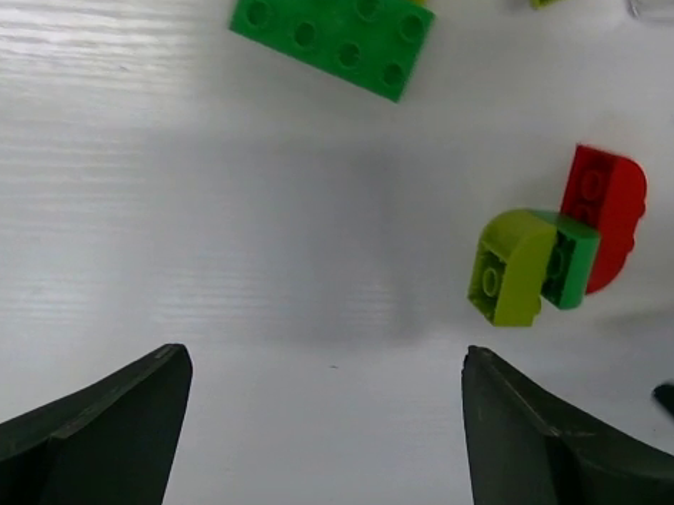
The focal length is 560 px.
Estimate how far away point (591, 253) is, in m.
0.234
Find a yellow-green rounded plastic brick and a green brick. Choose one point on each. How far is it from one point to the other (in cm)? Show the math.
Yellow-green rounded plastic brick: at (517, 238), depth ≈ 23.9 cm
Green brick: at (304, 6), depth ≈ 17.8 cm
Gap across the image ≈ 11.1 cm
Depth gap = 23.9 - 17.8 = 6.1 cm
Total distance = √(gap across the image² + depth gap²) = √(11.1² + 6.1²) = 12.7 cm
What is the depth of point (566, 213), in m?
0.262
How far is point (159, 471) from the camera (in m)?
0.128
